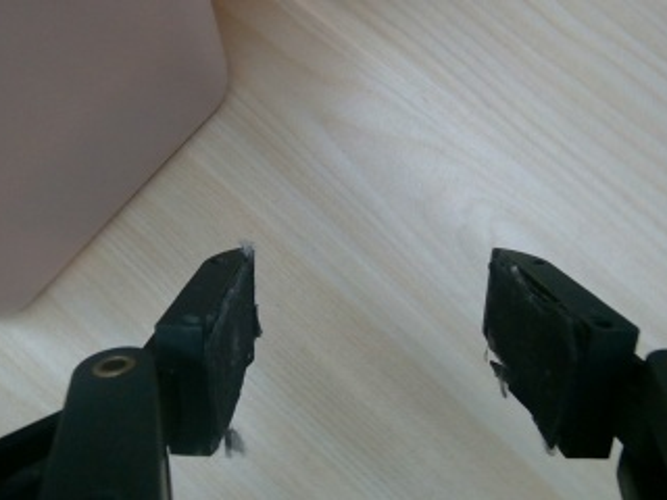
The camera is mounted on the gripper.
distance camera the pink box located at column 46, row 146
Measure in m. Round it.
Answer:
0.13 m.
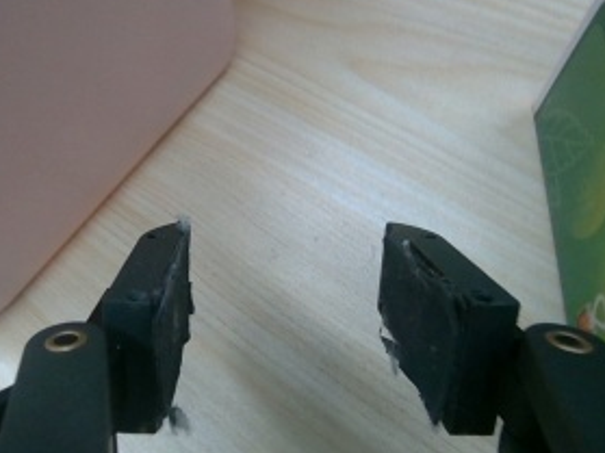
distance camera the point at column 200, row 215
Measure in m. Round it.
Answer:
0.15 m.
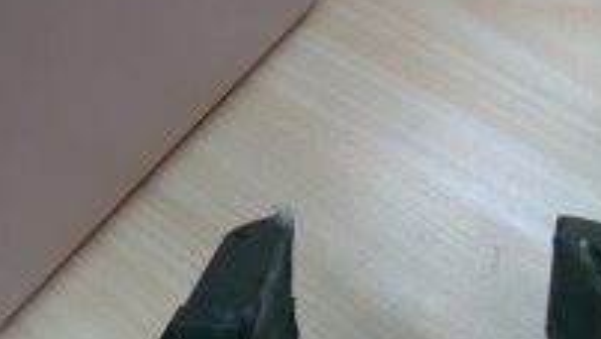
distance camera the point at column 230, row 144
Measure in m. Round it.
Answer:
0.17 m.
